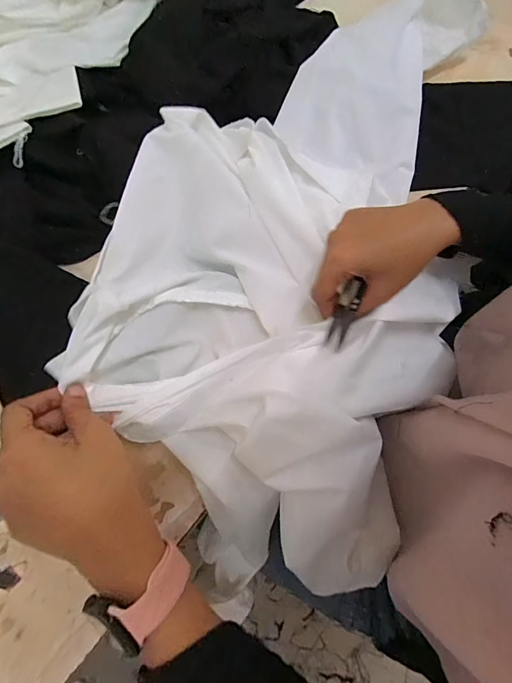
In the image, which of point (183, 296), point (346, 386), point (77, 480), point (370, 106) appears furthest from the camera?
point (370, 106)

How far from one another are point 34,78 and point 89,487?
471 mm

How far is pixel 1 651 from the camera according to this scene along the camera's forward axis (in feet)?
1.116

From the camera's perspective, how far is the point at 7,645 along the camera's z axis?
13.43 inches

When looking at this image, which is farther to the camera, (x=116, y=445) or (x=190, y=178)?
(x=190, y=178)

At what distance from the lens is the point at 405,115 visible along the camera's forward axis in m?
0.384

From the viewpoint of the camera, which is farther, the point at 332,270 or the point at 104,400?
the point at 104,400

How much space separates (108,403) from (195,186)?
0.202m

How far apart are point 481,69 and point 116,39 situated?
484mm

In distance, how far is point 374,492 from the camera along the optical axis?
0.373m

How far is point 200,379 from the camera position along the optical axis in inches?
13.04

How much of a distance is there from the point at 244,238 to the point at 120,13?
38.4 cm

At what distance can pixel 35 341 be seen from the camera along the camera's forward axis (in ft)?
1.347

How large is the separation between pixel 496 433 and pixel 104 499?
247 millimetres

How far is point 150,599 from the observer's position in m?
0.251

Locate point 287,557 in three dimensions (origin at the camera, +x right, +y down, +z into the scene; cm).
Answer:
(3.2, 17.3, 32.7)

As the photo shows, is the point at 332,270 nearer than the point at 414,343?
Yes

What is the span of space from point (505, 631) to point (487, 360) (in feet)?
0.667

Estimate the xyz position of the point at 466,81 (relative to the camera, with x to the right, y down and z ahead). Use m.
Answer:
(0.281, -0.345, 0.417)

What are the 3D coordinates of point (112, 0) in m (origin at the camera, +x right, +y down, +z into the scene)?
(-0.185, -0.460, 0.474)

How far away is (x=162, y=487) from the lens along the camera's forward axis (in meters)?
0.356

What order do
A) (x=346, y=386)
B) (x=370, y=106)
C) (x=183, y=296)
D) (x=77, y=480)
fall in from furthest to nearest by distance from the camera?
1. (x=370, y=106)
2. (x=183, y=296)
3. (x=346, y=386)
4. (x=77, y=480)

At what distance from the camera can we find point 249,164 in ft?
1.141
